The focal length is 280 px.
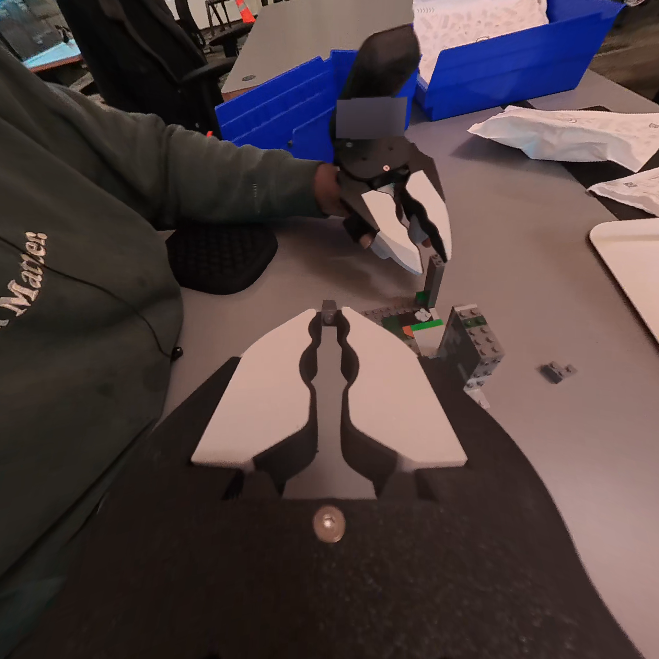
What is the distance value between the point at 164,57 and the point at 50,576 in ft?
5.122

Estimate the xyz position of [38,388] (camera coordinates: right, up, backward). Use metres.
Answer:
(-0.204, -0.041, -0.194)

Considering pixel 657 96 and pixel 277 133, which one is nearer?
pixel 277 133

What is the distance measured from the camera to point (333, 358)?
28.2cm

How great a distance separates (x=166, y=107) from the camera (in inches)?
40.17

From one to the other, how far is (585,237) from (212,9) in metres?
6.483

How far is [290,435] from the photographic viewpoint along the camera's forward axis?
0.069 meters

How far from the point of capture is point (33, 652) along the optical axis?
0.039m

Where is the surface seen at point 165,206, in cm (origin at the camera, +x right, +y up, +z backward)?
(-22.7, 17.0, -38.4)

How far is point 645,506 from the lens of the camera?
18.3 cm

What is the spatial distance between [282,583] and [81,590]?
0.109ft

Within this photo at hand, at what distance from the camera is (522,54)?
0.454 metres

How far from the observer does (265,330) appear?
317mm

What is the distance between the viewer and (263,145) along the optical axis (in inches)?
21.23

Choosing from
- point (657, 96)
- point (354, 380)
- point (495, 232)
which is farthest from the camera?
point (657, 96)

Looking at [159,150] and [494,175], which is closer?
[159,150]

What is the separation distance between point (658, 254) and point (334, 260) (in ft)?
1.117

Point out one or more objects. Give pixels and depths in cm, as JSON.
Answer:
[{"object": "small dark grey brick", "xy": [328, 313], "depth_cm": 13.8}]
